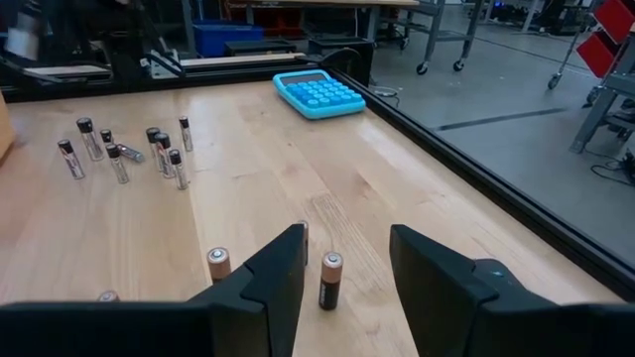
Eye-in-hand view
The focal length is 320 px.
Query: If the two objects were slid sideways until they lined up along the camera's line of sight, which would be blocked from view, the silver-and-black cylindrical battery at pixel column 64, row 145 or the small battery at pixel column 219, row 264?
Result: The silver-and-black cylindrical battery
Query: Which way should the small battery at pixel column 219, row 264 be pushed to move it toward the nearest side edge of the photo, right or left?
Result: Left
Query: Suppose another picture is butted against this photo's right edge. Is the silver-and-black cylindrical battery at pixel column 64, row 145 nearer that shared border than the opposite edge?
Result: No
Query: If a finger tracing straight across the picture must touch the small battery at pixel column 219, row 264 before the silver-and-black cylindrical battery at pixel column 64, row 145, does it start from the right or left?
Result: Right
